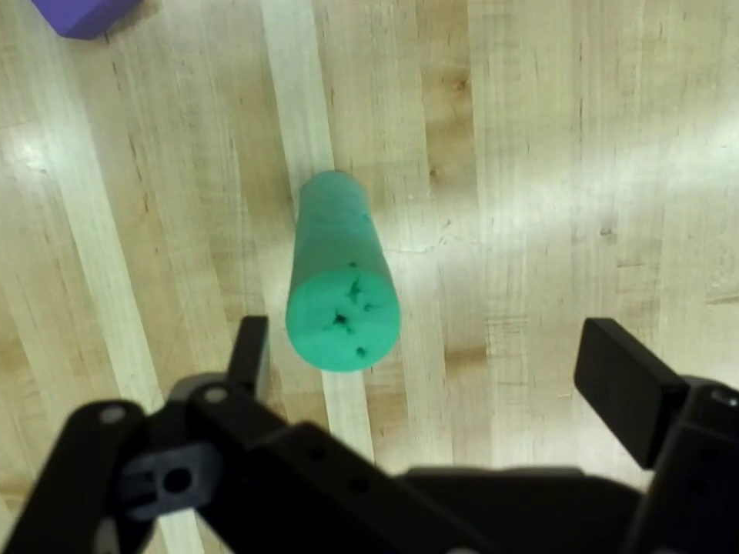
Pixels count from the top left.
Input: Which one is more distant from the lens: the spot at (x=201, y=468) or the spot at (x=677, y=189)?
Output: the spot at (x=677, y=189)
Input: More than 8.6 centimetres between the camera and the green cylinder seen at (x=342, y=319)? Write 1 for yes and 0 for no.
Output: 1
Input: I'd like the distance from the camera to the spot at (x=64, y=333).
Output: approximately 34.5 centimetres
Input: What distance separates the spot at (x=364, y=92) from the camera?
Output: approximately 30.9 centimetres
Input: The spot at (x=237, y=358) is less than 25 centimetres from camera, true? Write 1 for yes and 0 for no.
Output: 1
Input: Estimate the distance between the camera and the spot at (x=709, y=205).
Output: approximately 34.2 centimetres
